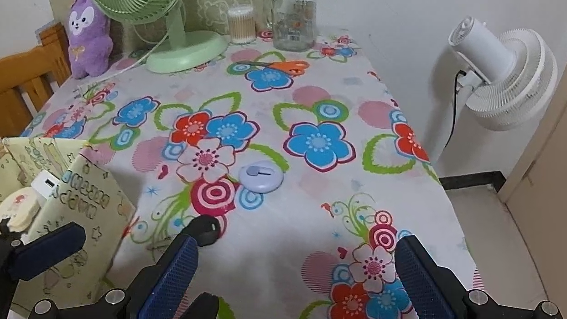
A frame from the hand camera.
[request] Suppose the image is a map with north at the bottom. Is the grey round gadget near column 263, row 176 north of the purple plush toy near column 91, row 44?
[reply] Yes
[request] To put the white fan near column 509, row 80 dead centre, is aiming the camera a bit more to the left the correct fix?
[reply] No
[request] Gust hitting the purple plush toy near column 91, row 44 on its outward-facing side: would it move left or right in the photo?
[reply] Right
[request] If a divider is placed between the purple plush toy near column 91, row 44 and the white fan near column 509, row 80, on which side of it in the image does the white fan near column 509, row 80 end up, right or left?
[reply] Right
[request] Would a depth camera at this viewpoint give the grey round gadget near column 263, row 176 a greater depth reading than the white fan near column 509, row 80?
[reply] No
